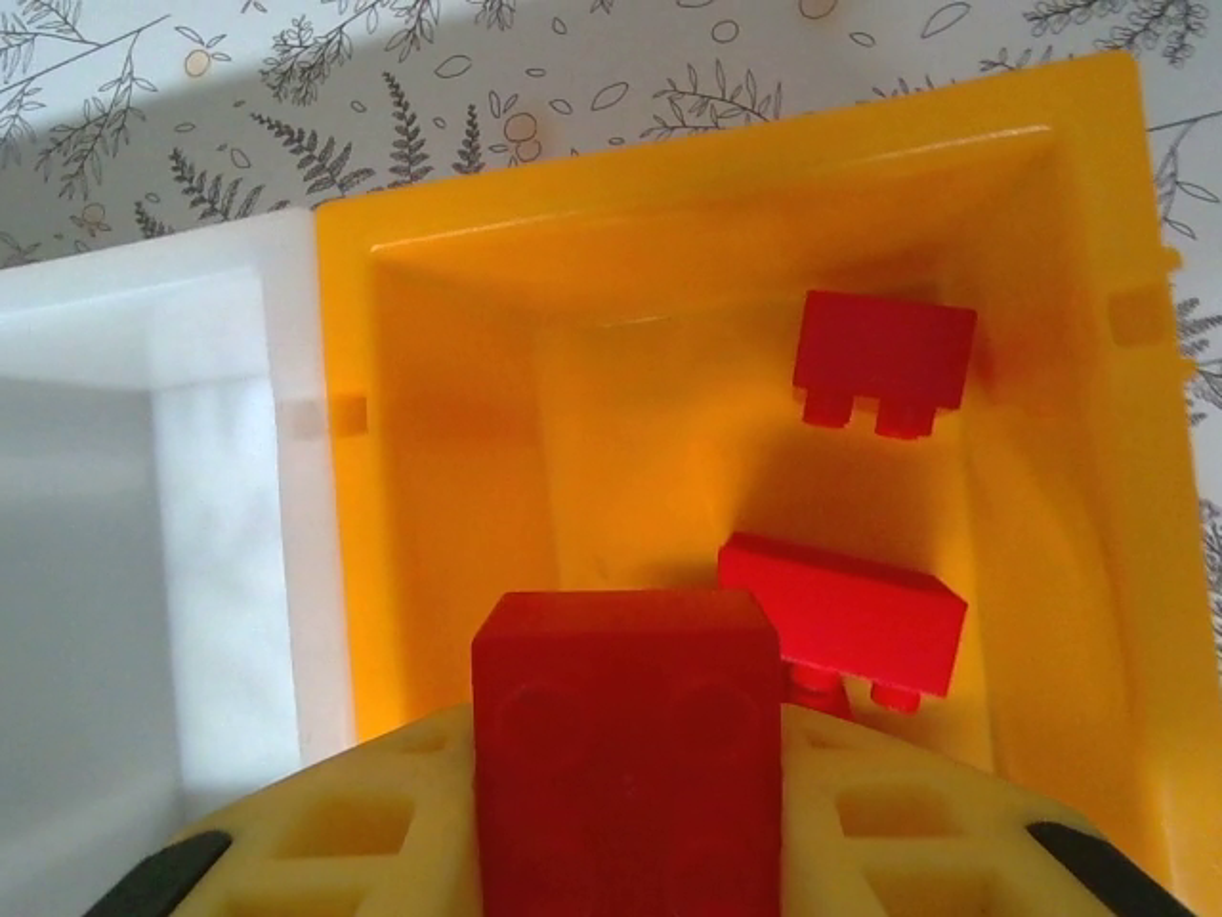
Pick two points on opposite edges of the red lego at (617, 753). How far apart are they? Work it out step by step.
True size ≈ 2.8 cm
Opposite edges: (476, 753), (779, 753)
Size in pixels = 779 - 476 = 303 px
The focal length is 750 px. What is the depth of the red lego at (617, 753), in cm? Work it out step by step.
Distance from the camera = focal length × true size / size in pixels = 750 × 2.8 / 303 = 6.9 cm
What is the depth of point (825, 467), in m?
0.175
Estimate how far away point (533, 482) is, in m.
0.180
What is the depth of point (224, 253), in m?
0.124
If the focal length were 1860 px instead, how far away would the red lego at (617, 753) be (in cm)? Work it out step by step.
Distance from the camera = focal length × true size / size in pixels = 1860 × 2.8 / 303 = 17.2 cm
